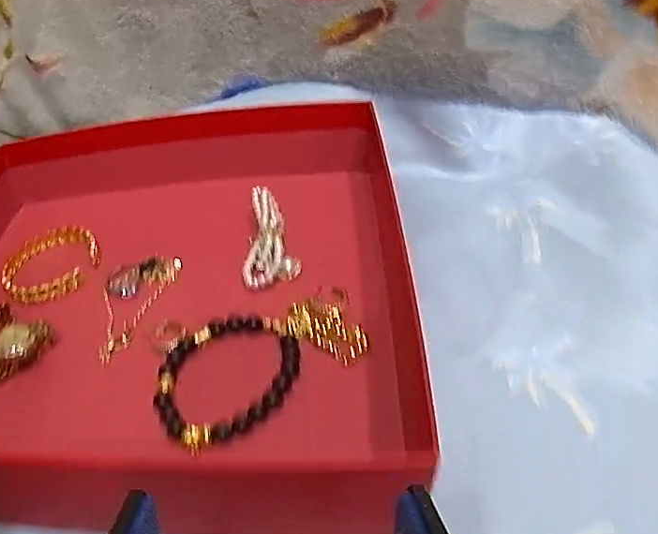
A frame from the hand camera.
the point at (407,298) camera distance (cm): 20.3
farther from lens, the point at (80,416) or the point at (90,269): point at (90,269)
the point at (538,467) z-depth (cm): 19.6
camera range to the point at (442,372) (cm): 23.5
